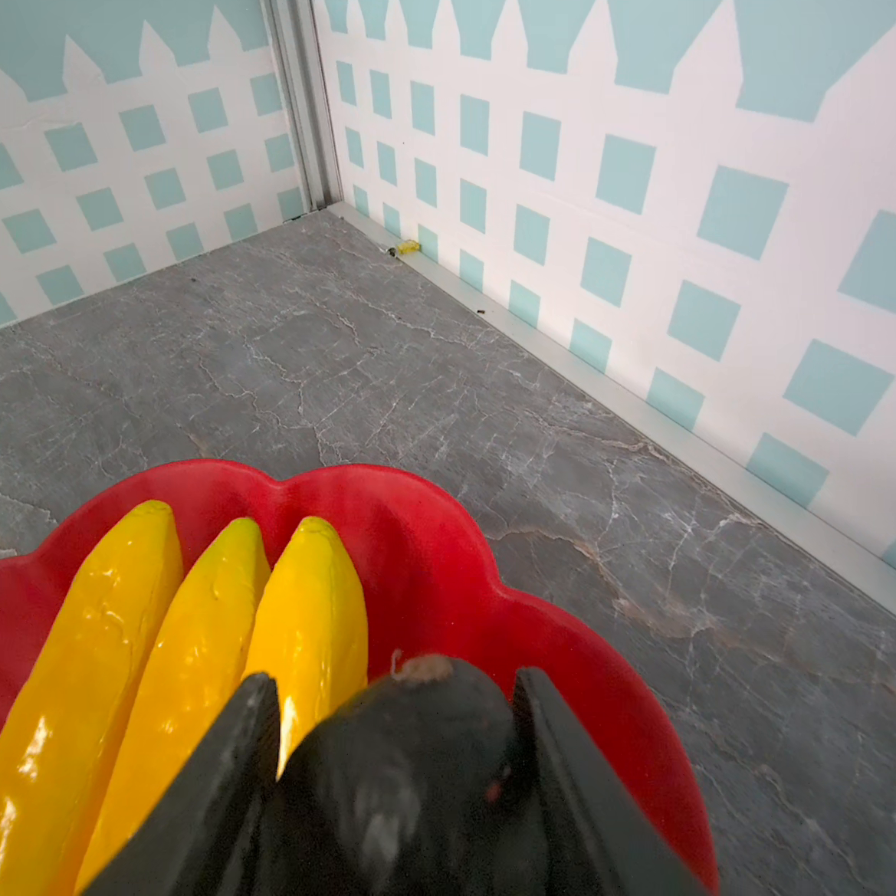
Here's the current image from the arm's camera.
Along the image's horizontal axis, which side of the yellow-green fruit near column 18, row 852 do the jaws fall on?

right

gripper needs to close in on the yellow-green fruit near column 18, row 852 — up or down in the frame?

down

